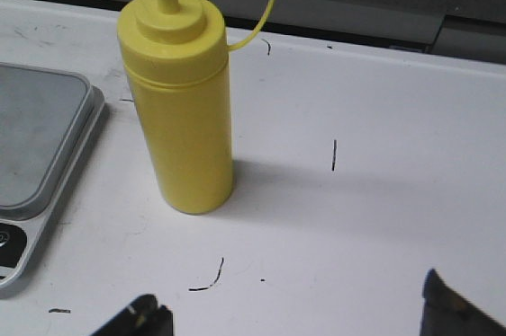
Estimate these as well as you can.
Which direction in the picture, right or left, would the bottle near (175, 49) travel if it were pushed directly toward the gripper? Right.
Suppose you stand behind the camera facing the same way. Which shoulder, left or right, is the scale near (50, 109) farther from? Right.
